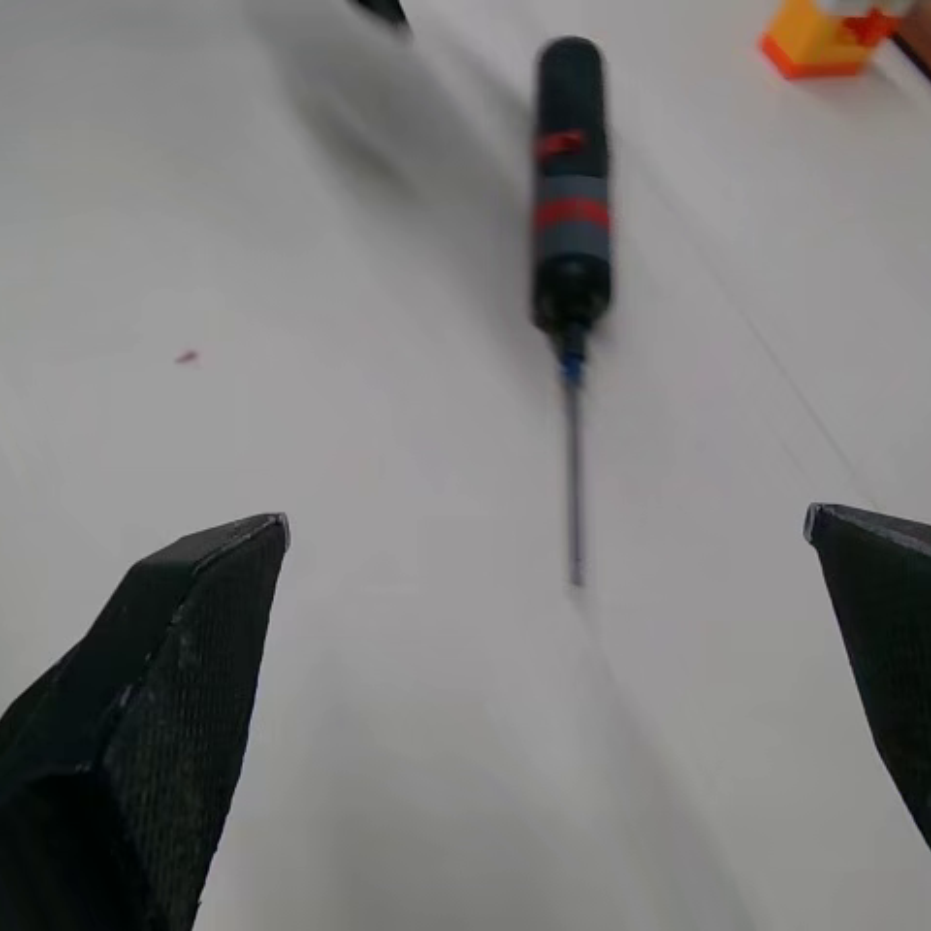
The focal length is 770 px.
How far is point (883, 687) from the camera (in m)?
0.084
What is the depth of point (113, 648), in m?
0.064
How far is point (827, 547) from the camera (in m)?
0.099
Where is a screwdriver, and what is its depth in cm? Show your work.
Pixel: (569, 183)
Edge pixels: (532, 312), (606, 312)
Span in the image = 606 - 532 = 74 px
True span ≈ 2.8 cm
Depth = focal length · true span / span in the image = 770 · 2.8 / 74 = 29.1 cm
